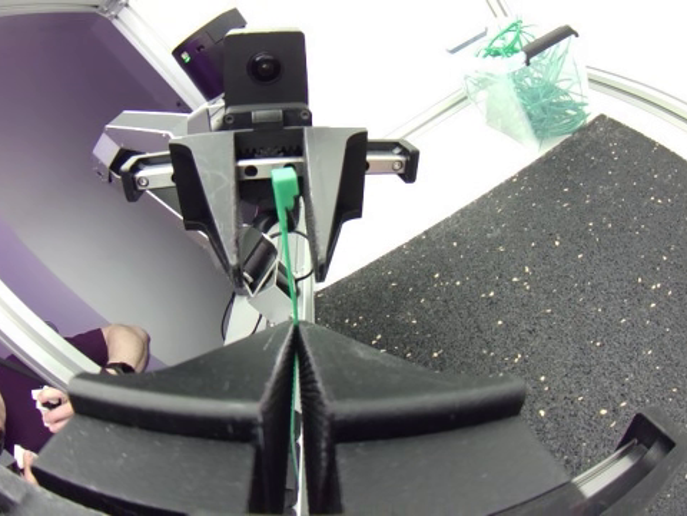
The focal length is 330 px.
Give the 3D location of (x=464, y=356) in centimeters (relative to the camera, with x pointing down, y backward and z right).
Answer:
(10.1, -30.9, 12.6)

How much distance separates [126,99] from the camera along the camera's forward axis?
1.884m

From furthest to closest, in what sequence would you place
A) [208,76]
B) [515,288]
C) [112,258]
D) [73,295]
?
[112,258]
[73,295]
[515,288]
[208,76]

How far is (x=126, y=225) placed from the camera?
4.850 ft

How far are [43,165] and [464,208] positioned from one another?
6.025 ft

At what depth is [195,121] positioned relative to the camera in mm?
229

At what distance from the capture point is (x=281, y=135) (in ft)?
0.516

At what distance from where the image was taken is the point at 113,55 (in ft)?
6.090

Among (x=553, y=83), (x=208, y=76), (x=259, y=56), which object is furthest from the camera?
(x=553, y=83)

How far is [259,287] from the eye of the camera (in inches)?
17.97

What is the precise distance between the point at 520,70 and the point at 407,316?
14.08 inches

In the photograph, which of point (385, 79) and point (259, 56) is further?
point (385, 79)

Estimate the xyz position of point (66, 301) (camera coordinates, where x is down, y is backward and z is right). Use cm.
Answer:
(19.5, -94.1, -108.8)

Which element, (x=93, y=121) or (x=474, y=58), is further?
(x=93, y=121)

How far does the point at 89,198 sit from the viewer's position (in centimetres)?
130.2

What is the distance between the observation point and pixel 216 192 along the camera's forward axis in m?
0.117

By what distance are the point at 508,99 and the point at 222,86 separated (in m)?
0.402

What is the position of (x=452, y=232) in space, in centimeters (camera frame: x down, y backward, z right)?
(-3.3, -43.9, 15.4)

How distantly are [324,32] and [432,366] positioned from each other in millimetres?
689

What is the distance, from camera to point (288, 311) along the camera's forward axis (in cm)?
48.6

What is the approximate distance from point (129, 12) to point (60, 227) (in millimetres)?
1129

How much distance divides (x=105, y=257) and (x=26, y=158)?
70.9 centimetres

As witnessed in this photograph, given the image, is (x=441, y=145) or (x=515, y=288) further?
(x=441, y=145)
